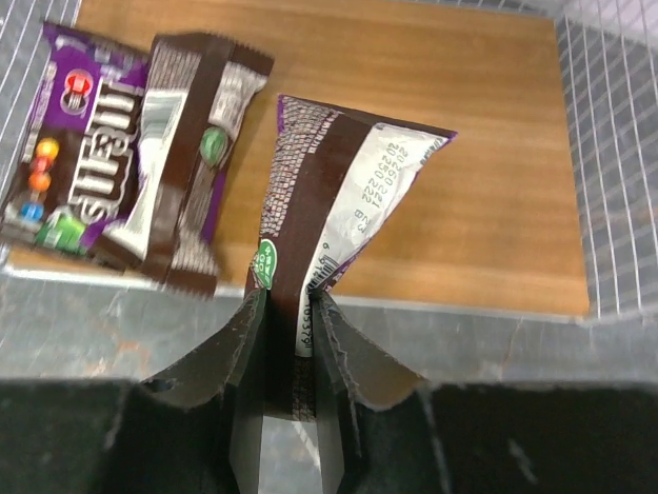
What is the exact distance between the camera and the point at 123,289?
223 millimetres

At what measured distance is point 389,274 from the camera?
232 mm

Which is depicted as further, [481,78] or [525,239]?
[481,78]

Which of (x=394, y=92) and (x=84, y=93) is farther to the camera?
(x=394, y=92)

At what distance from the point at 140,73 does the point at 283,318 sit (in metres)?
0.162

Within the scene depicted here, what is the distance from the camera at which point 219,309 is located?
0.744 feet

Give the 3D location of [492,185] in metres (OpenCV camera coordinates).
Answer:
(0.088, -0.033, 0.255)

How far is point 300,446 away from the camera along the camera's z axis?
8.38 inches

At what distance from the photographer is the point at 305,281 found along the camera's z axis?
13.1 centimetres

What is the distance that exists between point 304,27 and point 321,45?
16 mm

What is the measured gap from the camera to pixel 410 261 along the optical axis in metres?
0.235

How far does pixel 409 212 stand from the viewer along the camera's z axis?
0.243 meters

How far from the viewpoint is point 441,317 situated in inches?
9.51

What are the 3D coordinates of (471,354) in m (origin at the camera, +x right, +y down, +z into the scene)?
(0.072, 0.055, 0.238)

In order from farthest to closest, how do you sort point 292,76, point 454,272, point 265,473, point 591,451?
1. point 292,76
2. point 454,272
3. point 265,473
4. point 591,451

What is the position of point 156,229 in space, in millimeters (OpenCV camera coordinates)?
(-78, -8, 200)

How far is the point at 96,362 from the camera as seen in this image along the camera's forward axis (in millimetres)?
210

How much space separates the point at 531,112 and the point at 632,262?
0.100 m

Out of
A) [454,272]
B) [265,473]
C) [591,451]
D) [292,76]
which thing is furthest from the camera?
[292,76]

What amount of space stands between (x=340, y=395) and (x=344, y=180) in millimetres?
78

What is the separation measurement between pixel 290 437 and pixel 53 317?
0.426 ft

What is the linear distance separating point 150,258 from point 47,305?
0.065 m
